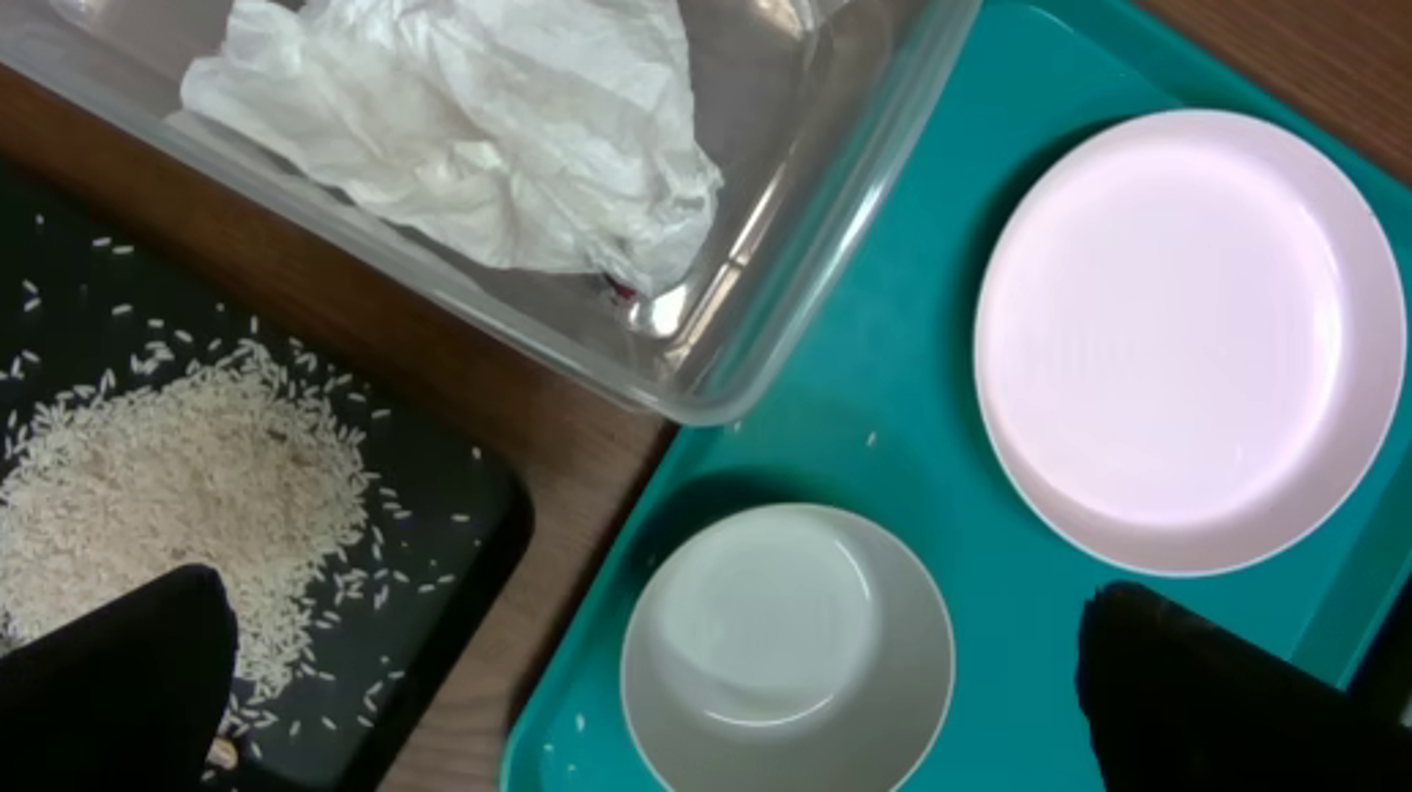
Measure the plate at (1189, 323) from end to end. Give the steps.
Real size ≈ 19.2 cm
Edge pixels: (1190, 110), (1190, 574)
Size in pixels = 574 − 110 = 464 px
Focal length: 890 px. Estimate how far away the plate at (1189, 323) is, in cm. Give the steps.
Distance = focal length × real size ÷ size in pixels = 890 × 19.2 ÷ 464 = 36.8 cm
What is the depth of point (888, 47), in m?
0.34
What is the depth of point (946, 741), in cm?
36.9
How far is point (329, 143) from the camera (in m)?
0.29
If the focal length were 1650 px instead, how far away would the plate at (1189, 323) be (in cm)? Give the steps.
Distance = focal length × real size ÷ size in pixels = 1650 × 19.2 ÷ 464 = 68.3 cm
